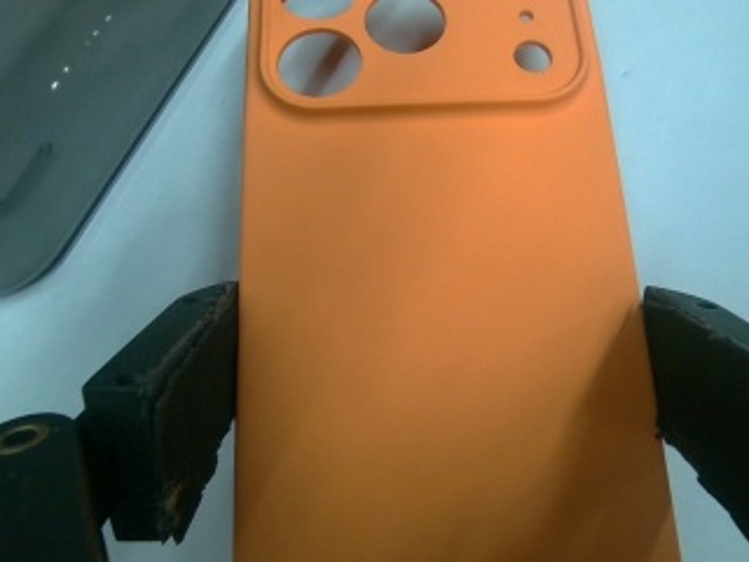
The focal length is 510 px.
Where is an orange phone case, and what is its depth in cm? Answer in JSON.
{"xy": [448, 439], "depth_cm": 7.9}
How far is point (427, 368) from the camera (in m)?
0.081
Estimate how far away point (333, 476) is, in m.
0.077
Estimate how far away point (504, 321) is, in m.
0.083
